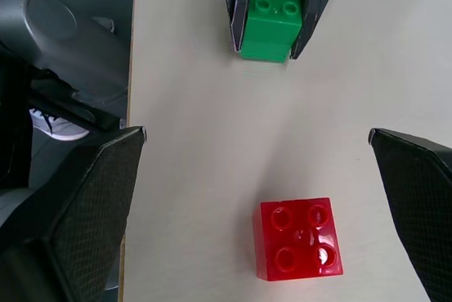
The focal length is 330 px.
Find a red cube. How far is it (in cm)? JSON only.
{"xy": [299, 239], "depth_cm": 13.0}
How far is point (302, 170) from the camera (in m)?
0.173
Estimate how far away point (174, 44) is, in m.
0.205
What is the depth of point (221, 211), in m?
0.161
